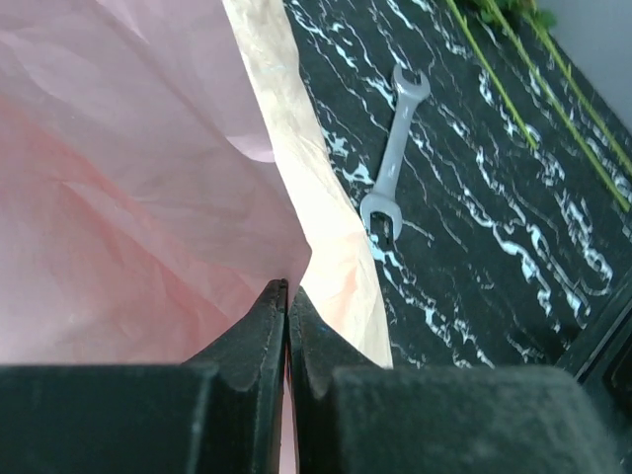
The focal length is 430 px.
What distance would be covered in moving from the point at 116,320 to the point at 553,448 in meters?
0.260

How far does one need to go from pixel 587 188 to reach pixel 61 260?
0.572 metres

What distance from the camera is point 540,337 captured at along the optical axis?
405 mm

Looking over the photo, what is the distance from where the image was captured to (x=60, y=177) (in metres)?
0.262

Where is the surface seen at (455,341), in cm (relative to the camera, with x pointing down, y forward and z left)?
(8.7, 36.0, -11.6)

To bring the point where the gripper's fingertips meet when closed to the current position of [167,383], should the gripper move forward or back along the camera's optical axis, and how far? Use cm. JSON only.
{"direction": "back", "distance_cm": 11.7}

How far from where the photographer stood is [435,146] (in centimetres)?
44.7

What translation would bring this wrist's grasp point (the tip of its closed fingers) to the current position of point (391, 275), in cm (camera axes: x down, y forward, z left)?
(1.2, 20.8, -7.3)

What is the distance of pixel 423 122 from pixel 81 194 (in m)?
0.335

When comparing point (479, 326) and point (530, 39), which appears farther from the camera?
point (530, 39)

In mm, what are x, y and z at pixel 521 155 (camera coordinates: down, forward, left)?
(-94, 506, -238)

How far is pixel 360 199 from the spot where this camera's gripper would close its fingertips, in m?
0.237

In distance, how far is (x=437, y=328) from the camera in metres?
0.357

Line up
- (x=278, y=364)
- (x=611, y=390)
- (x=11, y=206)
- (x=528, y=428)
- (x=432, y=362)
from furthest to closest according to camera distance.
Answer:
(x=611, y=390) → (x=432, y=362) → (x=11, y=206) → (x=278, y=364) → (x=528, y=428)

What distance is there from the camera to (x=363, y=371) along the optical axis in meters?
0.034

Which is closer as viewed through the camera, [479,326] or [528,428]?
[528,428]

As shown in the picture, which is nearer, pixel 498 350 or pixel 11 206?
pixel 11 206

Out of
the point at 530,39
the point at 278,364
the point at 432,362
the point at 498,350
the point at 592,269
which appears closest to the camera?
the point at 278,364

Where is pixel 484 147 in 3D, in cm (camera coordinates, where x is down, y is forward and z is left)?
(-9.9, 48.2, -18.6)

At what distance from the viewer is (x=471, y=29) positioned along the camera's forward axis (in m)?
0.573

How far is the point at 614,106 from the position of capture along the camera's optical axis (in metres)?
0.654

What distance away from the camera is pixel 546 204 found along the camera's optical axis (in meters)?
0.490

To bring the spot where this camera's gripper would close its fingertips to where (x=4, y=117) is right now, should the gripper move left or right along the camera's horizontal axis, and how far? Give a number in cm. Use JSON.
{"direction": "left", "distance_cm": 19.0}

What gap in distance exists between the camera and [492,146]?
489 mm

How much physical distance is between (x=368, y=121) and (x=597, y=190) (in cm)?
33.2

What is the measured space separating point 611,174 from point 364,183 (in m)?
0.397

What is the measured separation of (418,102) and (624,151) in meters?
0.366
